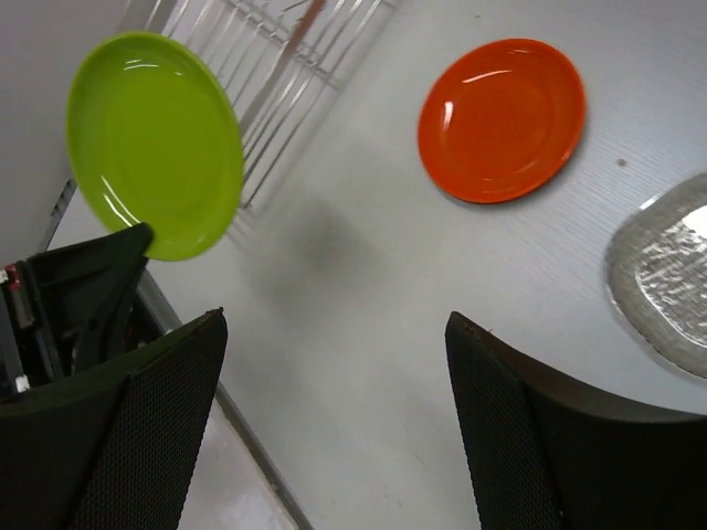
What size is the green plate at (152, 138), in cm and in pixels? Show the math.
Real span ~ 15.1 cm
Edge pixels: (117, 35), (191, 256)
Apparent span = sqrt((191 - 117)**2 + (256 - 35)**2) = 233 px
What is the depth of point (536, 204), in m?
0.390
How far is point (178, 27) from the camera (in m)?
0.701
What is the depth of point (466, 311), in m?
0.415
